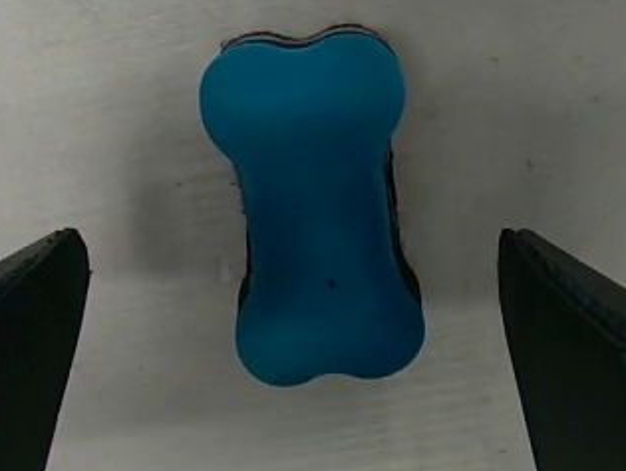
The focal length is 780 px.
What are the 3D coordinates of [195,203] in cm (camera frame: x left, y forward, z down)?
(2.7, 18.3, -0.8)

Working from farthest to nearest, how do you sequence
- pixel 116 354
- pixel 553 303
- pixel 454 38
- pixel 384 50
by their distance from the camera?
1. pixel 116 354
2. pixel 454 38
3. pixel 384 50
4. pixel 553 303

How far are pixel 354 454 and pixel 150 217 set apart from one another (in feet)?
0.267

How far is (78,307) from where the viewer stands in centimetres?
15.1

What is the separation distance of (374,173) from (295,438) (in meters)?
0.086

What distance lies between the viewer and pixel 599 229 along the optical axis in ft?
0.602

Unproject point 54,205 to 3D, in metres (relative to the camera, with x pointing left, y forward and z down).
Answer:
(0.061, 0.184, -0.007)

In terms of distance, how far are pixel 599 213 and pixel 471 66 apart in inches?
1.84

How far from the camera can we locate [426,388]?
200 millimetres

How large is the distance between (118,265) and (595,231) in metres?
0.113

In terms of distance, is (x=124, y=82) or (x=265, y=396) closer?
(x=124, y=82)

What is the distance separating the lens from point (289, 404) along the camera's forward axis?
0.666 feet

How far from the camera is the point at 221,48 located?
0.169 meters

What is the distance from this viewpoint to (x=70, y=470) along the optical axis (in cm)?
21.2

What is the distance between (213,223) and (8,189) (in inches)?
1.91

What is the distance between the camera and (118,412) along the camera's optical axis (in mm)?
205

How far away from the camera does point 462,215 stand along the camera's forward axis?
0.183 metres

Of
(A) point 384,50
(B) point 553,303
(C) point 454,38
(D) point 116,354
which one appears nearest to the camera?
(B) point 553,303

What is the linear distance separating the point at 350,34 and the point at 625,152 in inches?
2.80

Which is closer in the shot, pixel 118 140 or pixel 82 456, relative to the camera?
pixel 118 140

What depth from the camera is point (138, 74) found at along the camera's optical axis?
17.3cm

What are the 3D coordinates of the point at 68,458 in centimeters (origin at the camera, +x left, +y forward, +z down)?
(6.4, 21.0, 5.8)

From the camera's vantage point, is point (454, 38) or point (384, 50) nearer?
point (384, 50)
